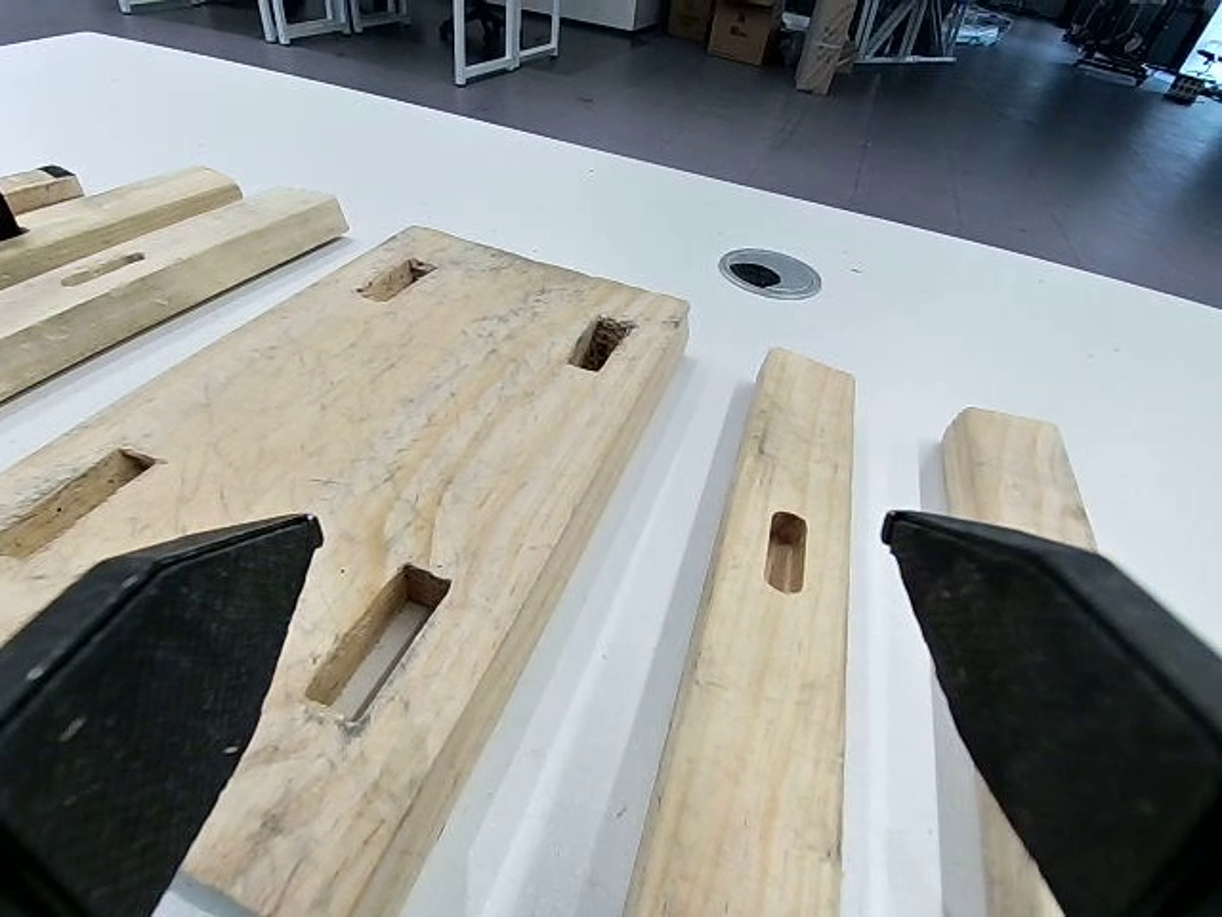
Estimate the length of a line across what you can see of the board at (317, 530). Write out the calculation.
Physical size ≈ 13.9 cm
Endpoints: (96, 417), (535, 641)
Size in pixels = √((535 − 96)² + (641 − 417)²) = 493 px
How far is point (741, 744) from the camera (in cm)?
12.5
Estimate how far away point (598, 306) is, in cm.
23.9
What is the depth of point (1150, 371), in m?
0.303
